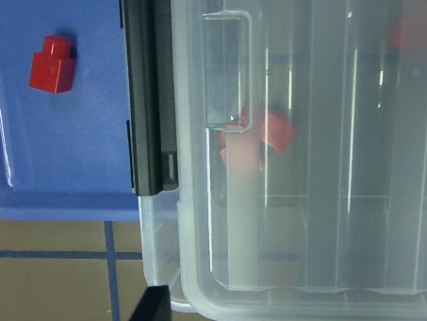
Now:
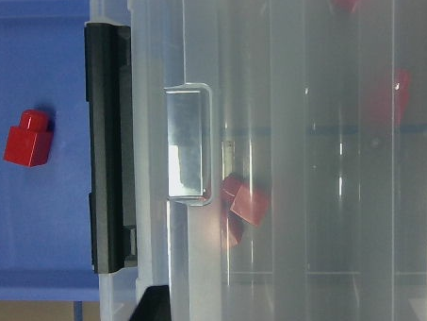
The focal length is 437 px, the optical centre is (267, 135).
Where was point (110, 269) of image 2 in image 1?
[151, 192]
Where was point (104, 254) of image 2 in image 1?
[144, 178]
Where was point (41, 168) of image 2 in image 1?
[66, 94]
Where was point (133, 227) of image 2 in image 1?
[171, 152]
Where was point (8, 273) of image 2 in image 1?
[39, 195]
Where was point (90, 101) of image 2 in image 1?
[125, 28]
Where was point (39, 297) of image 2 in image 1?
[71, 218]
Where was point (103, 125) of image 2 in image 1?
[140, 52]
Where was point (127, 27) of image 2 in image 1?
out of view
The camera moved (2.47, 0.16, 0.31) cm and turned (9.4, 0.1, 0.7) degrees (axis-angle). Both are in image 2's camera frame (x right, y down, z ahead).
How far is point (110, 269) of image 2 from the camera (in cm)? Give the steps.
Match in image 1: (151, 192)
Lens distortion: small
Corrected for the turn = (151, 192) rotated by (-9.4, -0.1, -0.7) degrees = (147, 269)
Parallax in x = 147 - 110 = 37 px
Pixels from centre = 147 - 267 = -120 px
Depth = (focal length * move right - pixels from centre * move ahead) / parallax = (437 * 2.47 - (-120) * 0.31) / 37 = (1079.39 - (-37.2)) / 37 = 1116.59 / 37 = 30.2 cm
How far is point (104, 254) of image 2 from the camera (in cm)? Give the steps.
Match in image 1: (144, 178)
Lens distortion: small
Corrected for the turn = (144, 178) rotated by (-9.4, -0.1, -0.7) degrees = (140, 254)
Parallax in x = 140 - 104 = 36 px
Pixels from centre = 140 - 267 = -127 px
Depth = (focal length * move right - pixels from centre * move ahead) / parallax = (437 * 2.47 - (-127) * 0.31) / 36 = (1079.39 - (-39.37)) / 36 = 1118.76 / 36 = 31.1 cm
